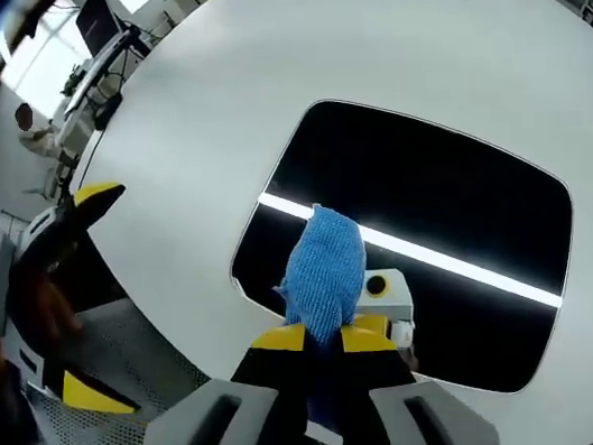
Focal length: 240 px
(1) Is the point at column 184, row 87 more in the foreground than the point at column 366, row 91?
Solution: No
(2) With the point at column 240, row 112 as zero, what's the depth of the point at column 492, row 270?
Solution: Close to -10.5 cm.
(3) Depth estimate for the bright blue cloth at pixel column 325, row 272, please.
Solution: Estimated at 10.7 cm.
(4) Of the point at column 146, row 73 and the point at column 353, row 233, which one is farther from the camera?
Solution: The point at column 146, row 73 is more distant.
